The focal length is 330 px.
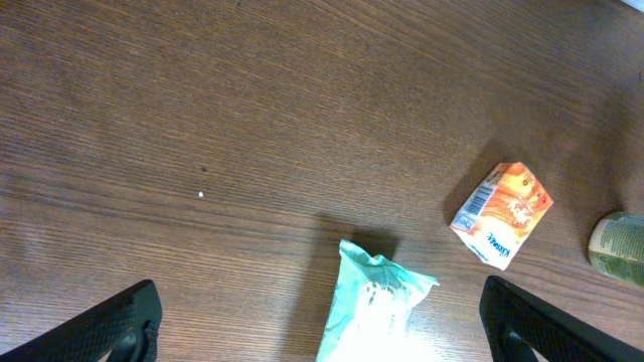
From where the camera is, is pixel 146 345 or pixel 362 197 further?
pixel 362 197

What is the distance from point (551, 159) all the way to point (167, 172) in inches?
12.76

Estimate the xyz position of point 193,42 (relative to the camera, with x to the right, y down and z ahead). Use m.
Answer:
(-0.079, -0.085, 0.199)

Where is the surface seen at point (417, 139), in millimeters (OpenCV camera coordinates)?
(73, -33, 254)

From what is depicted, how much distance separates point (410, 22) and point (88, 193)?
244mm

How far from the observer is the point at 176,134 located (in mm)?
204

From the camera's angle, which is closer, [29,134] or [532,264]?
[29,134]

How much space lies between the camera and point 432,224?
270 millimetres

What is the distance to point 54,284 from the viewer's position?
0.640 ft

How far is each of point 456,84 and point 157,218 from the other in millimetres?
240

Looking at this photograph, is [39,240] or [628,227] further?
[628,227]

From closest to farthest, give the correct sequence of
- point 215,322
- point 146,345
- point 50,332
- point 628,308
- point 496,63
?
point 50,332 < point 146,345 < point 215,322 < point 496,63 < point 628,308

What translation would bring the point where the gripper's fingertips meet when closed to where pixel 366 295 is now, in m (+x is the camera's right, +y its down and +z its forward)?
(0.030, 0.041, 0.119)

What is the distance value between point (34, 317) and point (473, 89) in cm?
34.1

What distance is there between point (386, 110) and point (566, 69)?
0.599 ft

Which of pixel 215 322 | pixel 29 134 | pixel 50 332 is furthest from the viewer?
pixel 215 322

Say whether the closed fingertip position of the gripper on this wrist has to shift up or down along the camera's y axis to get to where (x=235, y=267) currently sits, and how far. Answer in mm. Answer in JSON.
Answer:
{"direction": "down", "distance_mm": 26}

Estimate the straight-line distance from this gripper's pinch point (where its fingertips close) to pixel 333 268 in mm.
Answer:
158

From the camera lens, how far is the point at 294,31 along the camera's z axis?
21.6 cm

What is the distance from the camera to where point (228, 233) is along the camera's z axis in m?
0.22

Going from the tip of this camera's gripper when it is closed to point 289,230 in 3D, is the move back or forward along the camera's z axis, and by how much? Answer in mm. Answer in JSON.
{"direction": "forward", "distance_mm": 139}

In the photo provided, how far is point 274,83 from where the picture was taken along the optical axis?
217 mm

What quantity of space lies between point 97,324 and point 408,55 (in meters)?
0.24

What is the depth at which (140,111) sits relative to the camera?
0.20 metres

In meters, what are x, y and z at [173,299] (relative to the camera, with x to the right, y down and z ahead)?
(-0.100, 0.079, 0.217)

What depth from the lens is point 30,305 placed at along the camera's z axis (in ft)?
0.63

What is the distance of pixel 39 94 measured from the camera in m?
0.18
